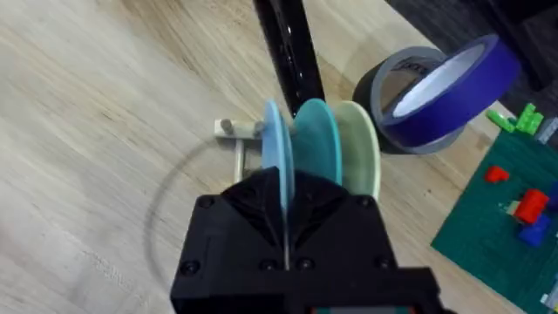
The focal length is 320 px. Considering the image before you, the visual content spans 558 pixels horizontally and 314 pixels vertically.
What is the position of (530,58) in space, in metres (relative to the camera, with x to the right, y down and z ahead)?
(0.949, -0.362, 1.220)

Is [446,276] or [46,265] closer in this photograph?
[46,265]

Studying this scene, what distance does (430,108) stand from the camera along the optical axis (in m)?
0.209

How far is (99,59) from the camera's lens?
289 millimetres

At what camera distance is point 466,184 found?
33.0cm

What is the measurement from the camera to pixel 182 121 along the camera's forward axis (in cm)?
29.6

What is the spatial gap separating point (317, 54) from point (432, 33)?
1151 mm

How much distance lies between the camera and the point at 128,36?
29.2 centimetres

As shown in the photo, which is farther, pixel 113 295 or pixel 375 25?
pixel 375 25

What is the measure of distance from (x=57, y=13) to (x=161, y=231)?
217 millimetres

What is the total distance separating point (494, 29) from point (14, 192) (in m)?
1.543

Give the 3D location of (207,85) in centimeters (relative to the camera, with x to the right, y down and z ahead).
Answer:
(-7.0, -6.3, 30.0)

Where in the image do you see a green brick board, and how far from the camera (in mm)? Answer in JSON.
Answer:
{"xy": [505, 214], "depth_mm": 330}

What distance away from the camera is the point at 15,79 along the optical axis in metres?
0.280

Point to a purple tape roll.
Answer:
[440,92]

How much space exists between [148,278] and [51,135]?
15.5 cm

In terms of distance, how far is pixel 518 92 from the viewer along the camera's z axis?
129.4 centimetres

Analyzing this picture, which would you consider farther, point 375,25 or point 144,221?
point 375,25

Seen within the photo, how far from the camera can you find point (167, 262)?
0.959 feet
